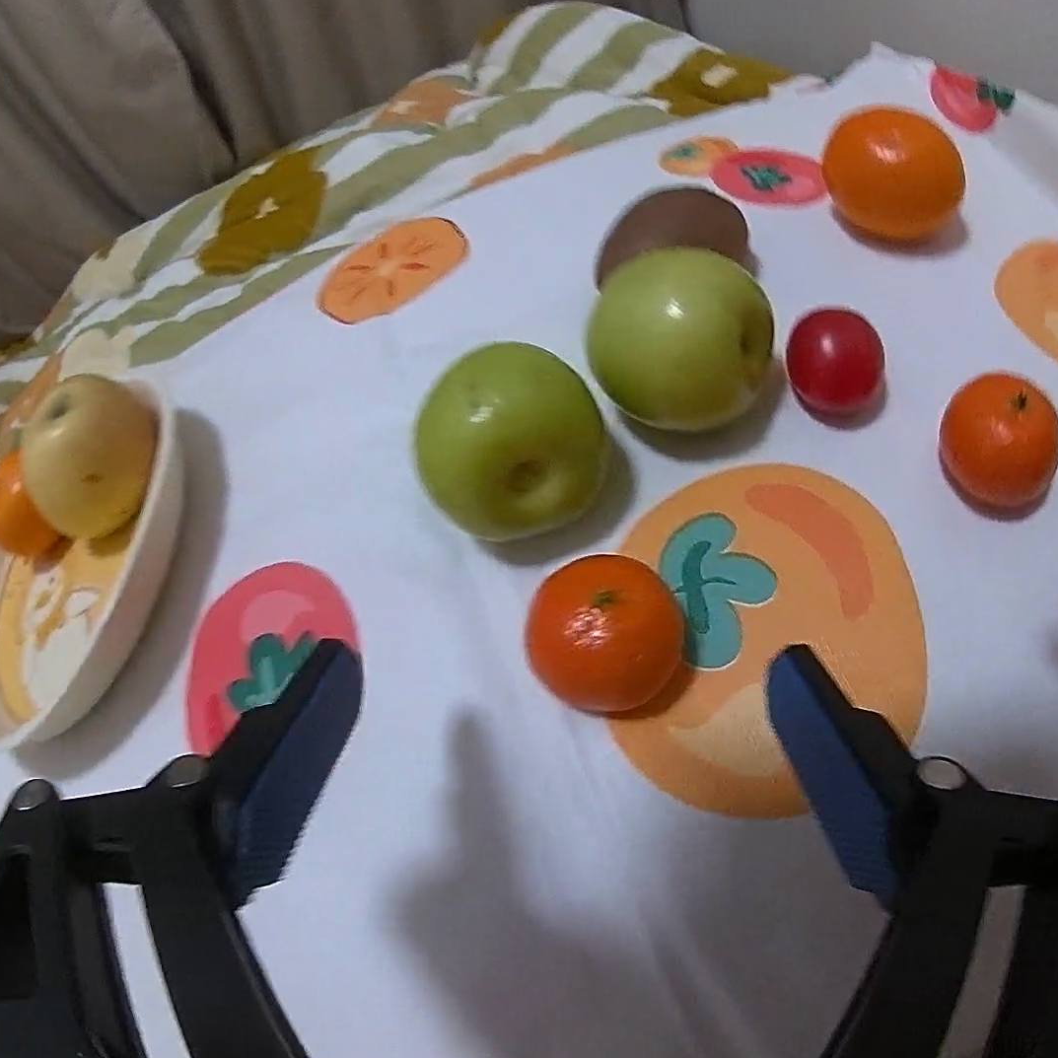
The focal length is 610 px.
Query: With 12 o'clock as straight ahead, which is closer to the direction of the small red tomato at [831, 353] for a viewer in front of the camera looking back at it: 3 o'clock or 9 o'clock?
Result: 9 o'clock
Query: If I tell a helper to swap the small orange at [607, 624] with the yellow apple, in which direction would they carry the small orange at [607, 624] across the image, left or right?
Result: left
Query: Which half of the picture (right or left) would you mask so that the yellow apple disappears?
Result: left
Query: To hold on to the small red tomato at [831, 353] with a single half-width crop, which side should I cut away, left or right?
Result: left
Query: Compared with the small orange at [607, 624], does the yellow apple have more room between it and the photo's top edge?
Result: no
